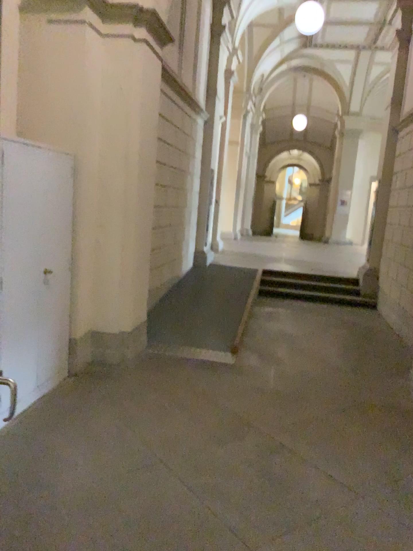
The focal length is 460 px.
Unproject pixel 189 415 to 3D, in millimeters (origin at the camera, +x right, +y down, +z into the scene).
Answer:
(-123, 1091, 3445)

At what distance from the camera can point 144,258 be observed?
4547 mm

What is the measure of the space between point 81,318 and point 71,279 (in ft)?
1.35

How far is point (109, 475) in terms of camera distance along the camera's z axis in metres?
2.65

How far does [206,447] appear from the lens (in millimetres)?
3025

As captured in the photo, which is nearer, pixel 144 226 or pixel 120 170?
pixel 120 170

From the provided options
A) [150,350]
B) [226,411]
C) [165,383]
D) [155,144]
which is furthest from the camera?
[150,350]

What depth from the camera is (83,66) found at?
3709 millimetres

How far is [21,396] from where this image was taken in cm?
312

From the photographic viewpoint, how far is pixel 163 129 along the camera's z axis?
15.6 feet

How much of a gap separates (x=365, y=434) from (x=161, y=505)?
171cm

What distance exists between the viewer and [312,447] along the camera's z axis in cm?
314

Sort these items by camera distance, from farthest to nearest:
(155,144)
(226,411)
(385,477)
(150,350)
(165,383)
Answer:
(150,350)
(155,144)
(165,383)
(226,411)
(385,477)

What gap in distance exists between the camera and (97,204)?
395 cm

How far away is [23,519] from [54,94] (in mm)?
3000

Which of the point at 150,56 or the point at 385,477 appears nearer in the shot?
the point at 385,477

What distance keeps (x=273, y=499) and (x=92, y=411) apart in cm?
149

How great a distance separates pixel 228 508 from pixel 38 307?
6.15 ft

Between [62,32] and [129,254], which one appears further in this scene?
[129,254]

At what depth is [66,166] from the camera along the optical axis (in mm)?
3514

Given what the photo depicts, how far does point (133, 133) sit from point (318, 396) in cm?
283

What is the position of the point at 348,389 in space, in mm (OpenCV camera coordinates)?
(1298, 1092, 4188)

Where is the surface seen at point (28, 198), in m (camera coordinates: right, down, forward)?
(-1.18, -0.47, 3.06)
